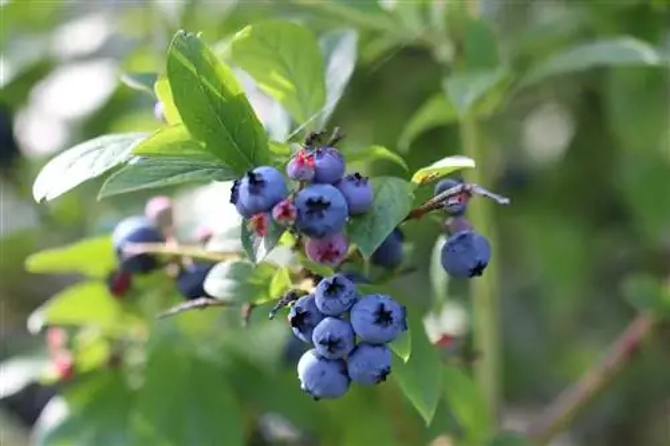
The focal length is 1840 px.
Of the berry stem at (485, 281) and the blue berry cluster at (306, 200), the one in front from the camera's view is the blue berry cluster.
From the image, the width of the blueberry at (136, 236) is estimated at fourteen millimetres.
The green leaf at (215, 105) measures sixteen millimetres across.
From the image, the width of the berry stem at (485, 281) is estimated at eight millimetres.
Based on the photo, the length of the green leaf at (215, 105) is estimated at thirty-six millimetres.
